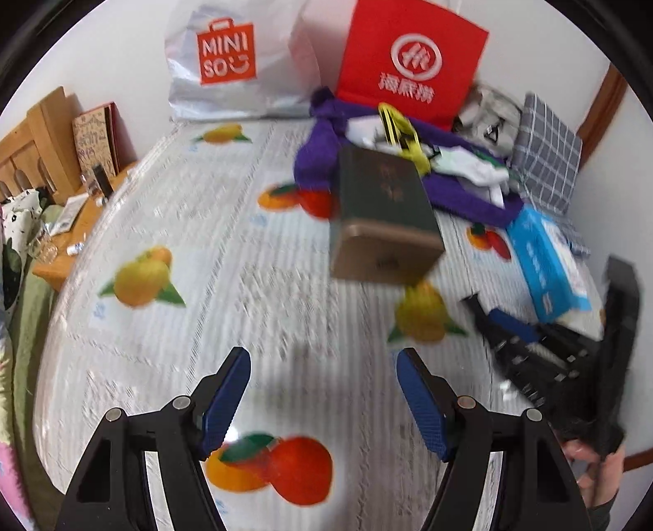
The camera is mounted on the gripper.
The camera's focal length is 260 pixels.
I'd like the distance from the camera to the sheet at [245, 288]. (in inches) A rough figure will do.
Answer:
It's roughly 8 inches from the lens.
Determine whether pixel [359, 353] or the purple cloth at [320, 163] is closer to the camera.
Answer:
The closer one is pixel [359, 353].
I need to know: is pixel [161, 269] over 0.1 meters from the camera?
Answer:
Yes.
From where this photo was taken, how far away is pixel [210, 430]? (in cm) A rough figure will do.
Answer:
Approximately 6 centimeters.
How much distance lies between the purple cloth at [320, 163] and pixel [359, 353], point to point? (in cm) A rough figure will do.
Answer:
The distance is about 19 centimeters.
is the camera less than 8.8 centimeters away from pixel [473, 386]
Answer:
No.
